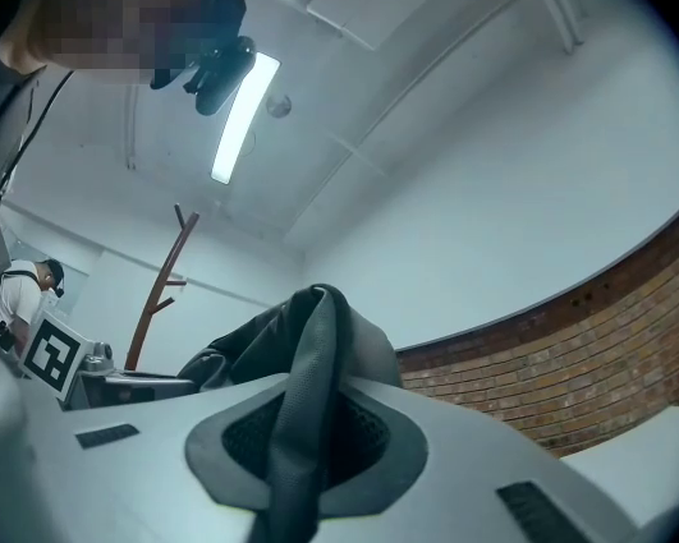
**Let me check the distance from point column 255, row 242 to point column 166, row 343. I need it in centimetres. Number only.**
166

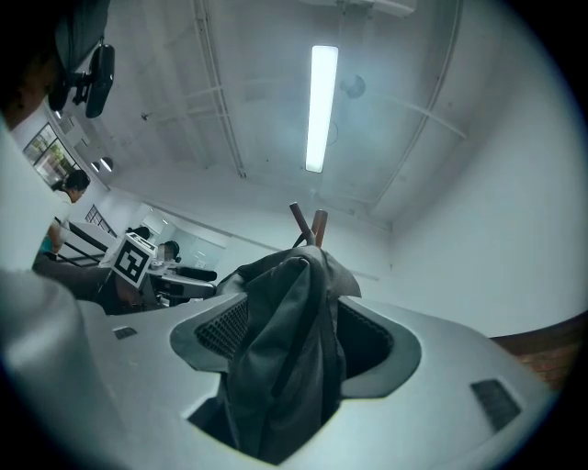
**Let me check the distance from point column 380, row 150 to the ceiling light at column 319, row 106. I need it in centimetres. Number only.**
92

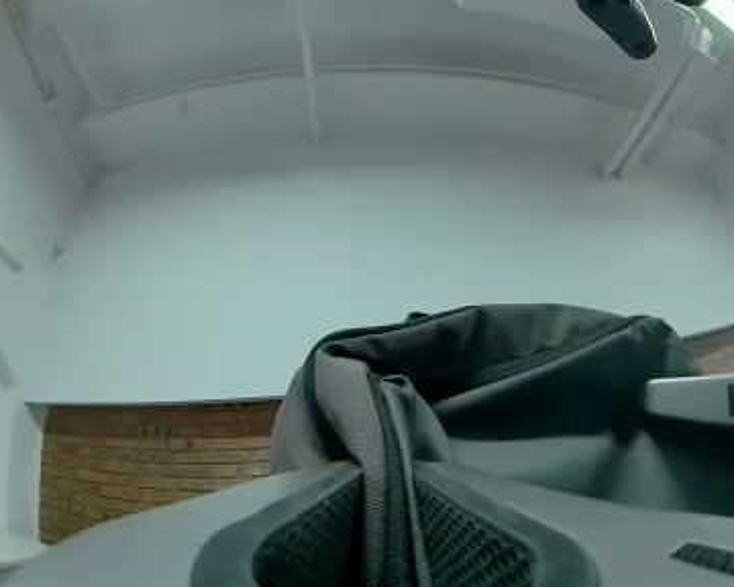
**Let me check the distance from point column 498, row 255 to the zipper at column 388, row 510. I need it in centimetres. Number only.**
163

